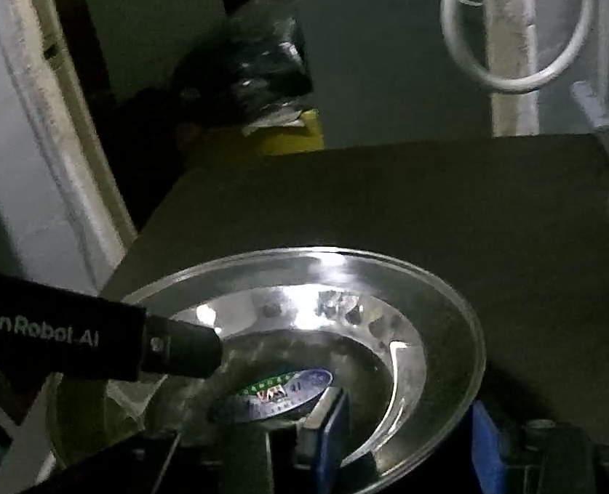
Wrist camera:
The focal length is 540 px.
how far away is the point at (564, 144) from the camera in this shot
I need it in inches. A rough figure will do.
Depth: 17 in.

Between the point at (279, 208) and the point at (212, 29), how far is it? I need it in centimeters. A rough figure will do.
Roughly 155 cm.

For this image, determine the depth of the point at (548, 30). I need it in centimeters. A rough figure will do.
It's 62 cm away.

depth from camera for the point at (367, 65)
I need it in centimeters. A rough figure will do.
The camera is 109 cm from the point at (367, 65).

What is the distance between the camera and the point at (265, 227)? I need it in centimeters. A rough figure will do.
I'd say 43 cm.

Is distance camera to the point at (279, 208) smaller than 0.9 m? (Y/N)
Y.

